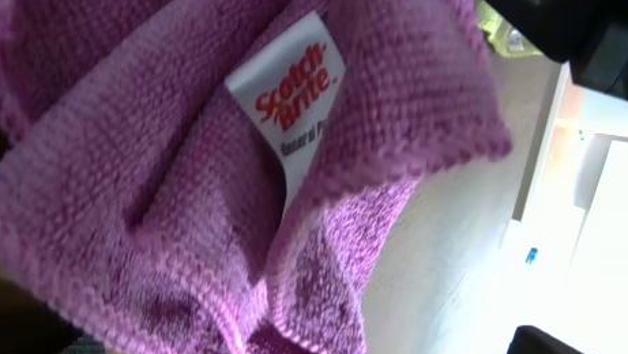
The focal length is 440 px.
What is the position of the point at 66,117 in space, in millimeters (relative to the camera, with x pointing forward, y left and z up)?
(67, 38, 9)

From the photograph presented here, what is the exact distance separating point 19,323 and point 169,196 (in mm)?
37

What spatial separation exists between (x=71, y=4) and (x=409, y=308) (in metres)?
0.31

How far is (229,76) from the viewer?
86 millimetres

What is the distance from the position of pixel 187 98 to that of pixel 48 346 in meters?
0.05

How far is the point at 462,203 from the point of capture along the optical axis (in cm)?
40.3

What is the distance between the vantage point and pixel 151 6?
3.30 inches

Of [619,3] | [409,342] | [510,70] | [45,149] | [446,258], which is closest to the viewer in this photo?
[45,149]

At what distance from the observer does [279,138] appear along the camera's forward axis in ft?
0.28

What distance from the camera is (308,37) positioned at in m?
0.08

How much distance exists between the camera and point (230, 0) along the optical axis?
0.280 ft

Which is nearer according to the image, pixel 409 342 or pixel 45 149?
pixel 45 149

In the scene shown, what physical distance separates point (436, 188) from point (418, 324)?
13.5cm

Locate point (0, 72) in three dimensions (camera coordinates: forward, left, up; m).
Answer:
(0.065, 0.047, 0.016)

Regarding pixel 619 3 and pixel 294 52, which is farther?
pixel 619 3

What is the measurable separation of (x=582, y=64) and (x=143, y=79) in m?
0.13

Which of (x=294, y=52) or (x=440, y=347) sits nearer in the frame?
(x=294, y=52)

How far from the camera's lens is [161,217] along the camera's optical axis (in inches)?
2.97

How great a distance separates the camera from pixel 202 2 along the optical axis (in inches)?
3.26

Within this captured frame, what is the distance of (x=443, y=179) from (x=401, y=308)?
0.10 metres

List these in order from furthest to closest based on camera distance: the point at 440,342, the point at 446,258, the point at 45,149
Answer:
the point at 440,342, the point at 446,258, the point at 45,149

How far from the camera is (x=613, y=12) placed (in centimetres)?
13.8

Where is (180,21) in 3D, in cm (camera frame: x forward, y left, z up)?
(8.0, 2.4, 2.8)
